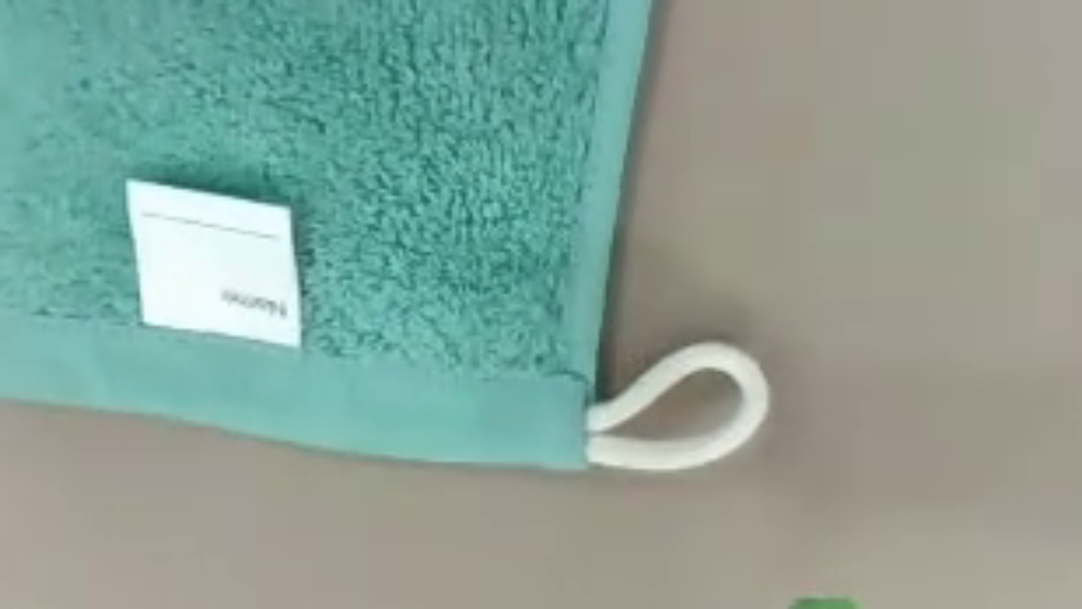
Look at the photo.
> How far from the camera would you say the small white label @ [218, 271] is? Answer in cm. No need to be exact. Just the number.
23
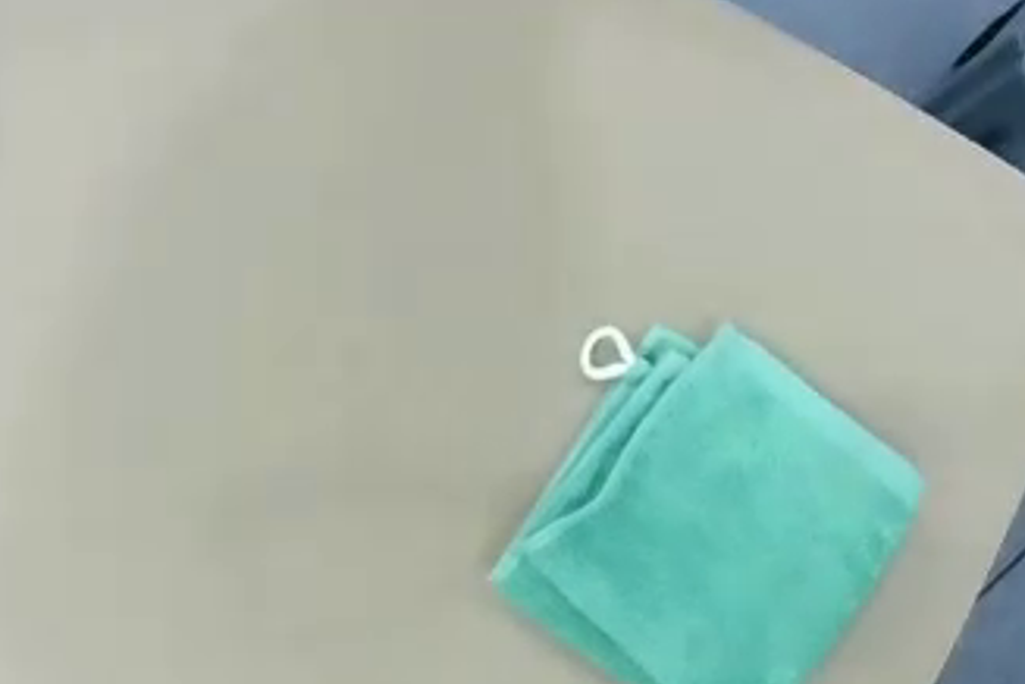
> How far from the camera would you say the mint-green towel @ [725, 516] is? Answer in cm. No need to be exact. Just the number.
61
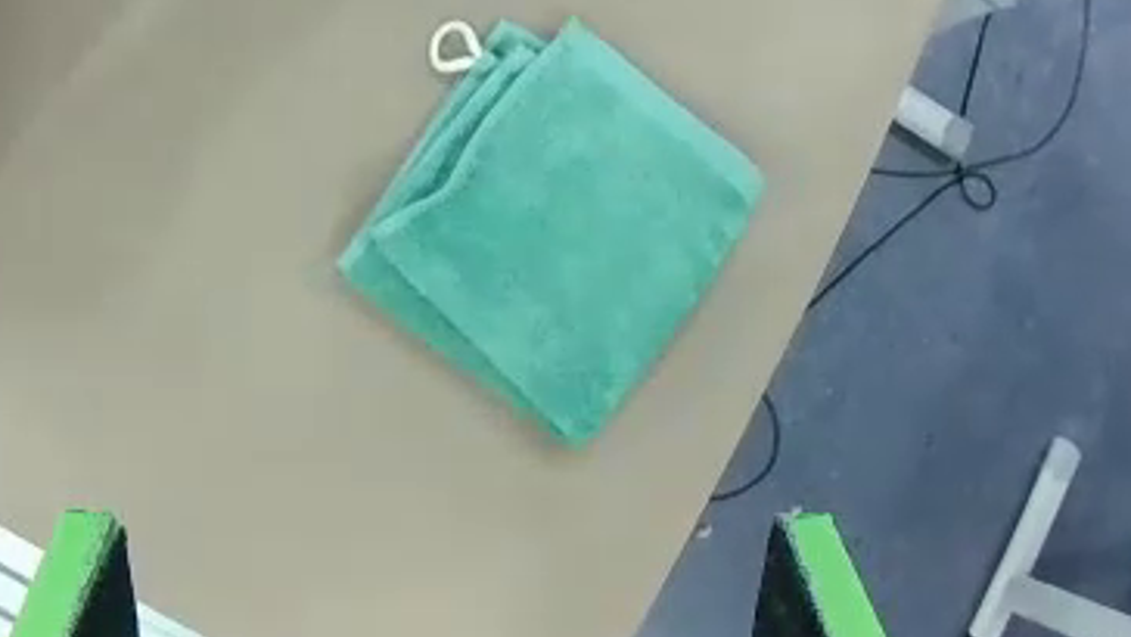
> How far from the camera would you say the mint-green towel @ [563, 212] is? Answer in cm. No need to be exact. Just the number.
62
